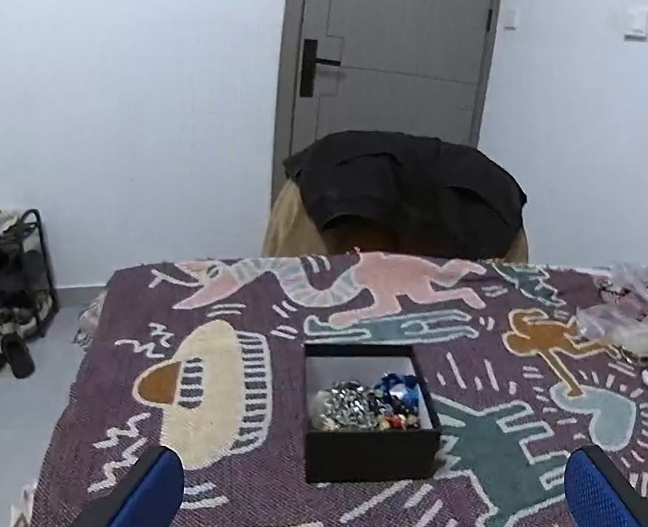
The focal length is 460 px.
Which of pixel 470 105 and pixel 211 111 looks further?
pixel 470 105

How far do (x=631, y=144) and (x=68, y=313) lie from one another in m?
2.239

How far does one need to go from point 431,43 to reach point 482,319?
1.506 m

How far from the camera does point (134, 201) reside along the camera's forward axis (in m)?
1.761

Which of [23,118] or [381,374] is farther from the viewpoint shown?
[23,118]

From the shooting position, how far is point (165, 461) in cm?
9.9

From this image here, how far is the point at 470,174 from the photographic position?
87.6 cm

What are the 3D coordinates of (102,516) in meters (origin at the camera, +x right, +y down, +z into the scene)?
(-0.047, 0.050, 0.076)

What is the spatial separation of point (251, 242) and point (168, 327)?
4.717ft

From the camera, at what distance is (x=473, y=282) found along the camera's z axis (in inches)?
26.81

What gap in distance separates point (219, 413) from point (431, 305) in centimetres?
33.0

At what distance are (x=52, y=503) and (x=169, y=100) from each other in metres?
1.626

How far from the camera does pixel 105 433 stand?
1.165 ft

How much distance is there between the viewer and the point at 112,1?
1402 millimetres

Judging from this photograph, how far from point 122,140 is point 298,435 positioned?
1617 mm

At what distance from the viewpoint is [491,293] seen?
651 millimetres

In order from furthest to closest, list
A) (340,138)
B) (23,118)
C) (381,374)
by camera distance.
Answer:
(23,118)
(340,138)
(381,374)

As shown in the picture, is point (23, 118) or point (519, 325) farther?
point (23, 118)

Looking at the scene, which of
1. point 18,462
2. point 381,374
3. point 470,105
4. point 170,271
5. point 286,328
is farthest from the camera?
point 470,105

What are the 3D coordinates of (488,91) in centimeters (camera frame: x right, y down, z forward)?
(68.7, -76.1, 178.8)

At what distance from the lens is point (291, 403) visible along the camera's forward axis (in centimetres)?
41.9

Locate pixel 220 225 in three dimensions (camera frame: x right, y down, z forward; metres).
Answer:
(-0.432, -0.162, 1.883)

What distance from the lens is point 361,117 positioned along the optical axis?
179.5 cm
